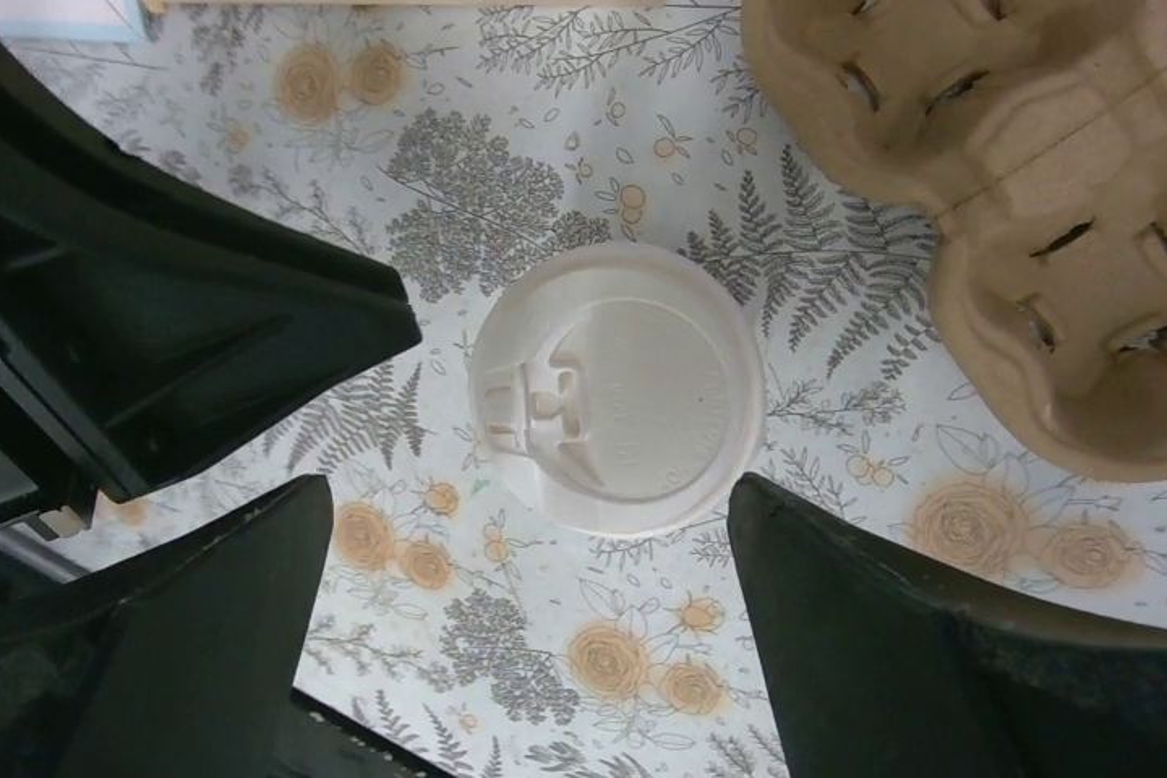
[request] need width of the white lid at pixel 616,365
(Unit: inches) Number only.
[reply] 3.2
